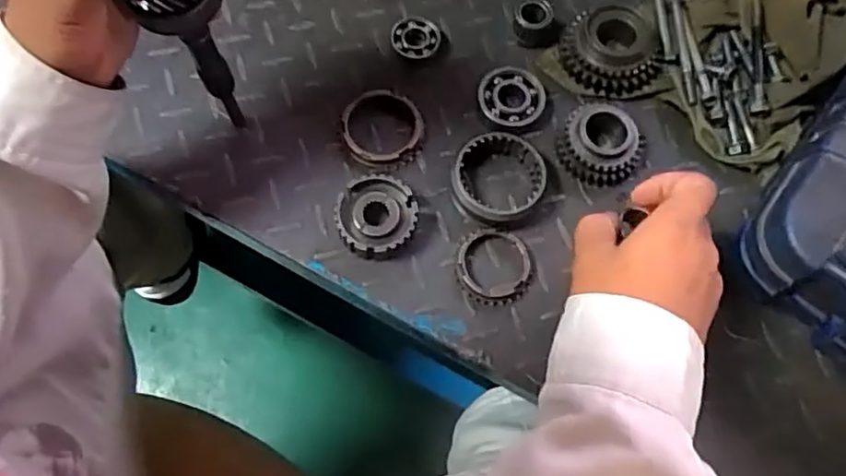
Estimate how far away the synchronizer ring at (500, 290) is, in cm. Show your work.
Edges: (455, 266), (534, 266)
True span ≈ 5.5 cm
Span in pixels = 534 - 455 = 79 px
Focal length ≈ 630 px
Distance = focal length × true span / span in pixels = 630 × 5.5 / 79 = 43.9 cm
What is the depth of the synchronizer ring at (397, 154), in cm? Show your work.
Edges: (341, 127), (424, 127)
True span ≈ 6.3 cm
Span in pixels = 424 - 341 = 83 px
Distance = focal length × true span / span in pixels = 630 × 6.3 / 83 = 47.8 cm
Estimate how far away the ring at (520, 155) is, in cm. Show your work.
Edges: (450, 177), (547, 177)
True span ≈ 7.1 cm
Span in pixels = 547 - 450 = 97 px
Distance = focal length × true span / span in pixels = 630 × 7.1 / 97 = 46.1 cm
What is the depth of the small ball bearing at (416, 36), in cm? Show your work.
Edges: (390, 38), (442, 38)
True span ≈ 4.2 cm
Span in pixels = 442 - 390 = 52 px
Distance = focal length × true span / span in pixels = 630 × 4.2 / 52 = 50.9 cm
